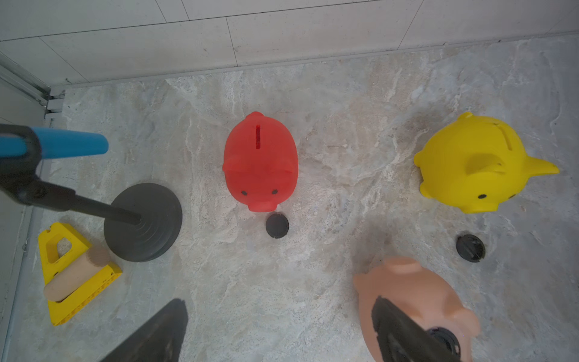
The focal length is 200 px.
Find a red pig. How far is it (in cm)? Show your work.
Location: (260, 157)
Opposite edges: (223, 161), (297, 161)
Size in the image = 297 - 223 = 74 px
True size ≈ 8.8 cm
Depth = focal length * true size / size in the image = 200 * 8.8 / 74 = 23.8 cm
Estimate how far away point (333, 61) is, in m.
0.38
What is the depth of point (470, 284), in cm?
28.4
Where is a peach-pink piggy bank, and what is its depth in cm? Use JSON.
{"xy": [419, 292], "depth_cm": 20.0}
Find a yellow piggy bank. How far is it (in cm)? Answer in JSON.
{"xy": [473, 161], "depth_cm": 23.8}
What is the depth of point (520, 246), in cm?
29.6
